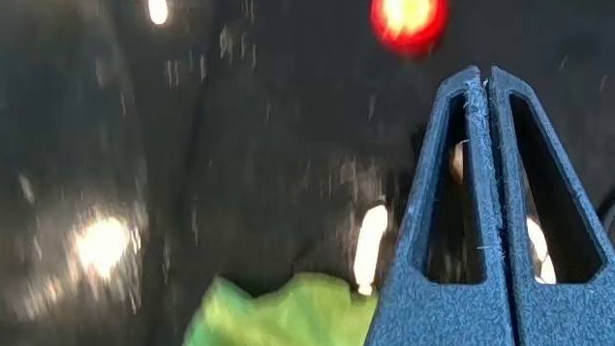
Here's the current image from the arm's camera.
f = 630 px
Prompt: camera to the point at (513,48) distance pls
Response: 29.0 centimetres

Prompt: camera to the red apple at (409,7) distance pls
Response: 27.5 centimetres

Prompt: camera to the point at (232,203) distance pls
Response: 32.2 centimetres

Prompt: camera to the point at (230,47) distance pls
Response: 32.0 centimetres

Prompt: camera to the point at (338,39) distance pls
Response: 30.9 centimetres

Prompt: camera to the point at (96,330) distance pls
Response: 33.9 centimetres

